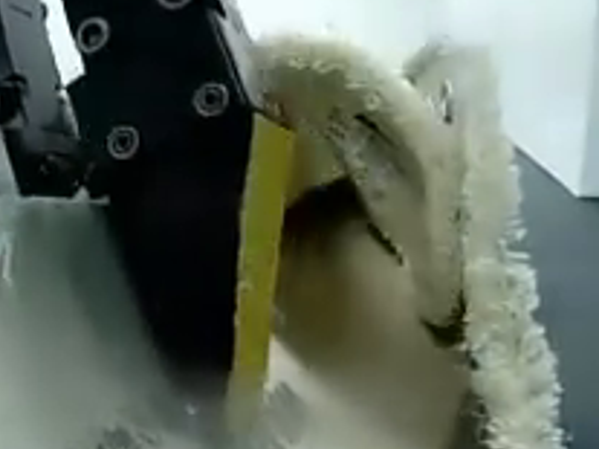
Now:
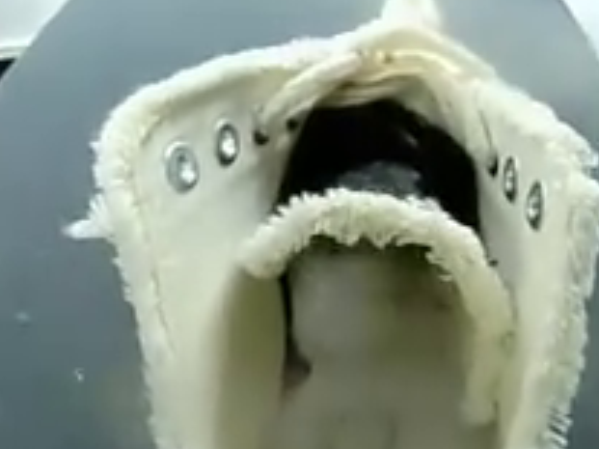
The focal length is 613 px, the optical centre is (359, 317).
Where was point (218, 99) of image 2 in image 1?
hidden
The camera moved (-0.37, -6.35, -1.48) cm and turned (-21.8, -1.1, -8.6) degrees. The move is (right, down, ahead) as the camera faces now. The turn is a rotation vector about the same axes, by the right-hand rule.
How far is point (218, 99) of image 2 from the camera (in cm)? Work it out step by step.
Same point in image 1: hidden, so can't triangulate
Depth ≈ 12.9 cm
